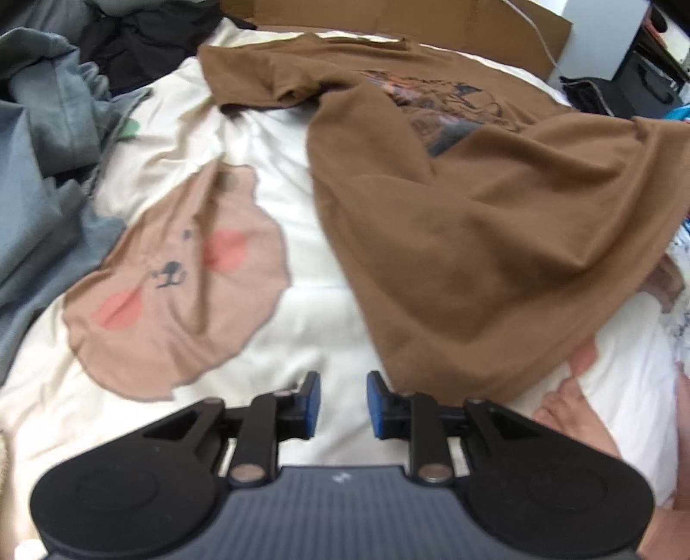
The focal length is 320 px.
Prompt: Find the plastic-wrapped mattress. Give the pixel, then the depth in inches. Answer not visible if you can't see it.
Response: not visible

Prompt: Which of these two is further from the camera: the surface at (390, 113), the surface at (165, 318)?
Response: surface at (390, 113)

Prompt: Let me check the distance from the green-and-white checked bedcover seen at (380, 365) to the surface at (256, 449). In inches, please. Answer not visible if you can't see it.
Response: not visible

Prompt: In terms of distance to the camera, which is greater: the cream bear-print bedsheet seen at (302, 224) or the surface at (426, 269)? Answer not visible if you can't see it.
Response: cream bear-print bedsheet seen at (302, 224)

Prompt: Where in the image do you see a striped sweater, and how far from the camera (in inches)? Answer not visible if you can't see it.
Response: not visible

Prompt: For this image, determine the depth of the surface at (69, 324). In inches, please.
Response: 6.3

